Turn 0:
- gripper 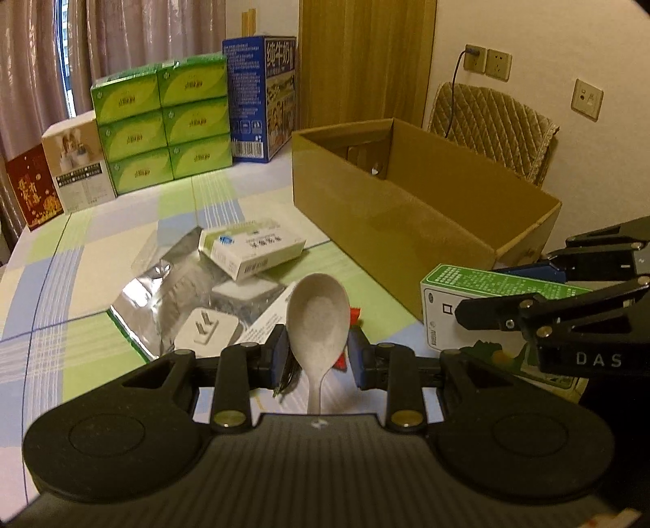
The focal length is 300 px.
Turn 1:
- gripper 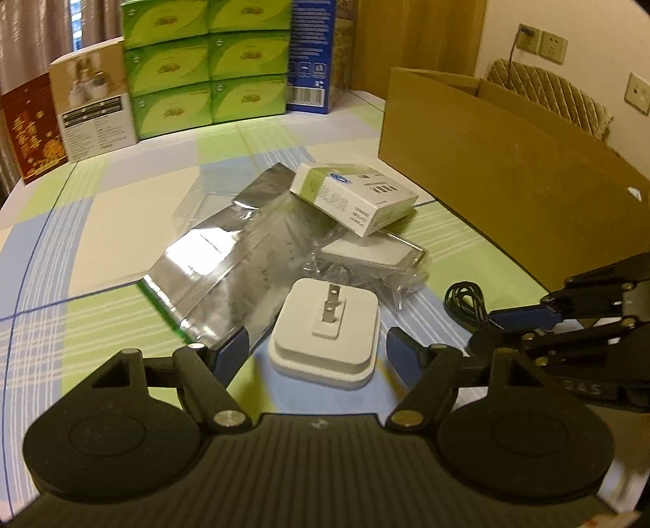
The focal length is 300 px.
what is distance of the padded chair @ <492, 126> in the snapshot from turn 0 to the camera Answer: The depth is 699mm.
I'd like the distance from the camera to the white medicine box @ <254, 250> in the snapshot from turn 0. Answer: The depth is 328mm.
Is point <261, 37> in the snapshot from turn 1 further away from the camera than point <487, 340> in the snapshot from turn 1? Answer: yes
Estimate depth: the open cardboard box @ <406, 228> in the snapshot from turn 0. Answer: The camera is 283mm from the open cardboard box @ <406, 228> in the snapshot from turn 0.
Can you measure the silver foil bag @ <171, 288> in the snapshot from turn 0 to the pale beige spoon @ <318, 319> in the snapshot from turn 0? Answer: It comes to 204mm.
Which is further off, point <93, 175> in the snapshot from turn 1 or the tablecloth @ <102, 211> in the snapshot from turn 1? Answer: Point <93, 175> in the snapshot from turn 1 is more distant.
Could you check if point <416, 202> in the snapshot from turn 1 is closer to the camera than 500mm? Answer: yes
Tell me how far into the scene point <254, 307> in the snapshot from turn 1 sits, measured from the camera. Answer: About 185mm from the camera.
